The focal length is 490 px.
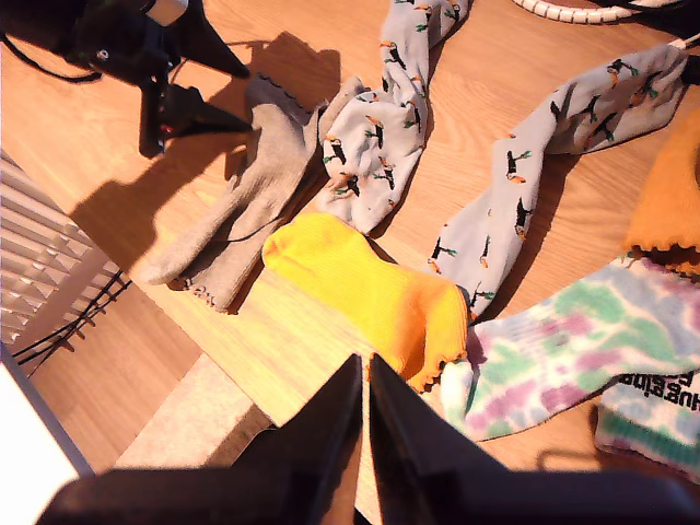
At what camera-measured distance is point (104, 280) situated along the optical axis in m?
1.429

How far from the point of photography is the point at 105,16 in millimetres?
332

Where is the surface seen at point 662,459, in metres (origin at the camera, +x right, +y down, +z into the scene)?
(0.180, 0.115, 0.293)

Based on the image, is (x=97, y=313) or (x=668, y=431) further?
(x=97, y=313)

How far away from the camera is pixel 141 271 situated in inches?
18.56

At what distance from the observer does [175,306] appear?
1.469ft

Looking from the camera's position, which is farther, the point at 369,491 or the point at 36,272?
the point at 36,272

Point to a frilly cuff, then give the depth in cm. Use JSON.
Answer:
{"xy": [442, 368], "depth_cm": 34.0}

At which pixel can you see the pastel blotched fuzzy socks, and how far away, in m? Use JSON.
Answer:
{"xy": [569, 339], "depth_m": 0.336}

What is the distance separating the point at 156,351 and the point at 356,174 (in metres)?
1.112

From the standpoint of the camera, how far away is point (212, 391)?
1.232 m

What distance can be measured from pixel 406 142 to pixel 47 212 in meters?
1.057

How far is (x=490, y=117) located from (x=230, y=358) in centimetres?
29.9

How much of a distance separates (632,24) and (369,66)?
0.227m

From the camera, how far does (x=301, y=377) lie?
39.3 cm

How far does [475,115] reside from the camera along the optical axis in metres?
0.426

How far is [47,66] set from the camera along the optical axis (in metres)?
0.614

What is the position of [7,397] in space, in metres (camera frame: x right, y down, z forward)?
(-0.329, 0.125, 0.465)

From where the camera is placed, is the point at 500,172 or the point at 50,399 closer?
the point at 500,172
